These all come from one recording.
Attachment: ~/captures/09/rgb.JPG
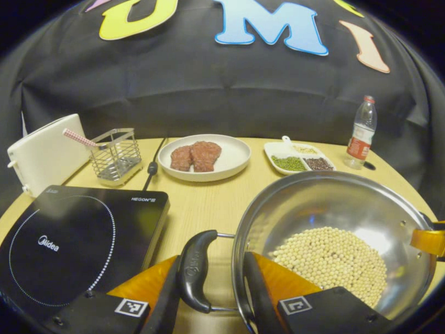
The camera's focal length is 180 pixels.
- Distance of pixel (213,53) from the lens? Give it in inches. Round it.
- 16 inches
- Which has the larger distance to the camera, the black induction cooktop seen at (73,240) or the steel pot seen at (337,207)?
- the steel pot
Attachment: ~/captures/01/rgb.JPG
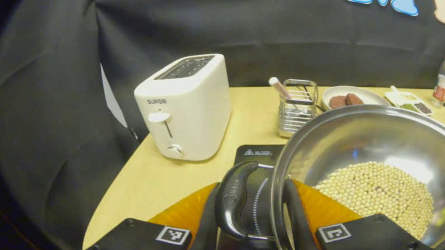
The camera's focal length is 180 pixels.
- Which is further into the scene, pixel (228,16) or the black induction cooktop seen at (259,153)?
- pixel (228,16)
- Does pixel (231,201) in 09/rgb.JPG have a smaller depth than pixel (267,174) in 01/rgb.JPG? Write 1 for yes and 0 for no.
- 0
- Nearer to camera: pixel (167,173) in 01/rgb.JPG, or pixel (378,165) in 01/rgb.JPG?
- pixel (378,165) in 01/rgb.JPG
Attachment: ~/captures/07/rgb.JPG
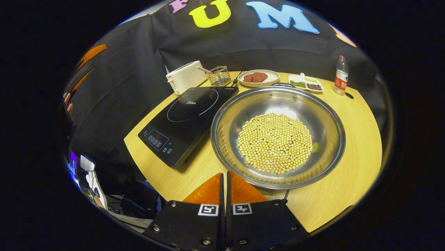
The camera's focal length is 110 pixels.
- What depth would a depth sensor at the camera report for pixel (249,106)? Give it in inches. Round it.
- 11 inches
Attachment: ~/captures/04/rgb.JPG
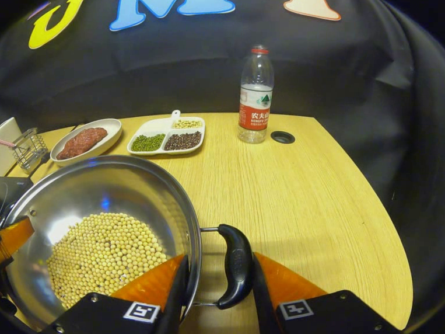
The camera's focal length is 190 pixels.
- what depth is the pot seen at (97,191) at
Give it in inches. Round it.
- 8 inches
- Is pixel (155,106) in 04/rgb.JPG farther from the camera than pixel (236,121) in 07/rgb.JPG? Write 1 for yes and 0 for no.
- 1
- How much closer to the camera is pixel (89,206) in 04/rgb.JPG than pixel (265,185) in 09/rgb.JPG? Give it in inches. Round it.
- 5 inches
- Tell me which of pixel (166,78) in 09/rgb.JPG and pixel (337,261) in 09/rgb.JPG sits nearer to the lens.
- pixel (337,261) in 09/rgb.JPG
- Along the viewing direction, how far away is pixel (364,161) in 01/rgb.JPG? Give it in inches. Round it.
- 8 inches
